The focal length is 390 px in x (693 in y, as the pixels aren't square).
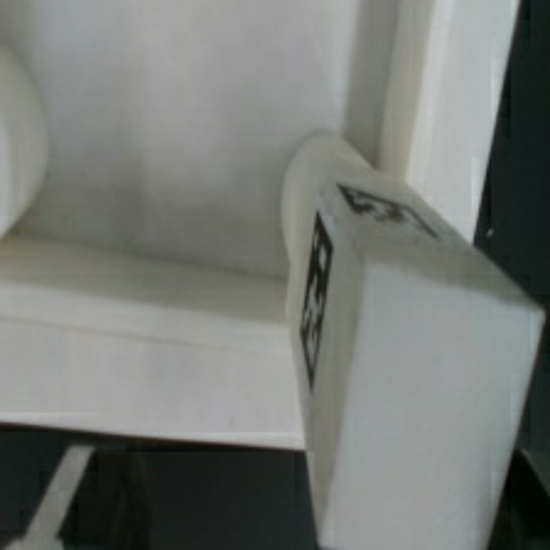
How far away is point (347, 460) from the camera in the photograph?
2.83 inches

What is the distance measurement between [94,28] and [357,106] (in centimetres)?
9.2

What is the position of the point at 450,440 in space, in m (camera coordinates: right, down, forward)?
(0.033, 0.018, 0.075)

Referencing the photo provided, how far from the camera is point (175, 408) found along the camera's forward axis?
0.420 feet

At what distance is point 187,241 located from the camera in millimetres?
145

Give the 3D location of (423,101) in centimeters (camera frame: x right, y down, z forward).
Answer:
(4.5, -3.0, 12.1)

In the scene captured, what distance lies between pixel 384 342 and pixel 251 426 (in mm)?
72

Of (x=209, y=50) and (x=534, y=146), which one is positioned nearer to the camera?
(x=209, y=50)

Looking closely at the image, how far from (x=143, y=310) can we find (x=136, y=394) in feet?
0.05

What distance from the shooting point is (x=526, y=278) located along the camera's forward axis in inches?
6.72

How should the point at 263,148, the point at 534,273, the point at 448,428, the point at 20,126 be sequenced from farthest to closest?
1. the point at 534,273
2. the point at 263,148
3. the point at 20,126
4. the point at 448,428

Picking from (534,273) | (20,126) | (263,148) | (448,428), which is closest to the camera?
(448,428)

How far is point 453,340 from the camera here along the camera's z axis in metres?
0.07

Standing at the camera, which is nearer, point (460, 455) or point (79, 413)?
point (460, 455)

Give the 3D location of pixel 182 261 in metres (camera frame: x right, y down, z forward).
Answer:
(-0.036, -0.002, 0.147)

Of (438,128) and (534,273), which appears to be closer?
(438,128)

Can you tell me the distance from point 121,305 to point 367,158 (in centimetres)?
9.2

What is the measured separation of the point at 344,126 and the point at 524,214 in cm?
8.3

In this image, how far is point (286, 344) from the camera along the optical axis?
0.13m

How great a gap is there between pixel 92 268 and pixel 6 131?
34 millimetres

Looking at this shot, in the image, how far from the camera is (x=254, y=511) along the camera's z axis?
175 mm

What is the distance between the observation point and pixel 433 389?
7.2 cm

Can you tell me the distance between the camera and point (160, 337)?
12.4cm
